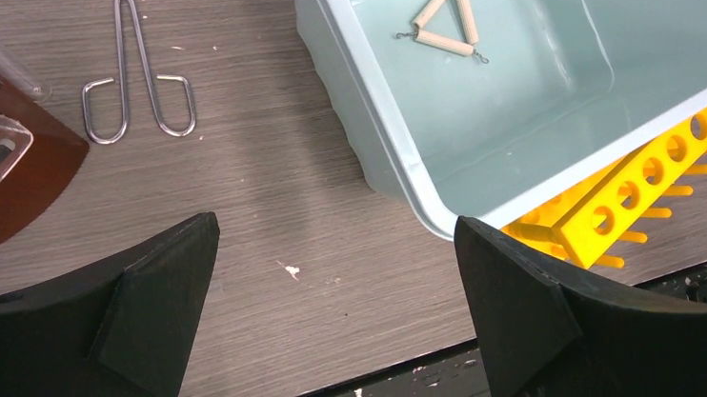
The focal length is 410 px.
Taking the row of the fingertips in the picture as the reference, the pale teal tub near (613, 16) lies above it.
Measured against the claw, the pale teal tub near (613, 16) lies right.
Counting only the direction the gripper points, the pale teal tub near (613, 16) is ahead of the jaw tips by 9.7 inches.
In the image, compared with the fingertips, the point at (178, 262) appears lower.
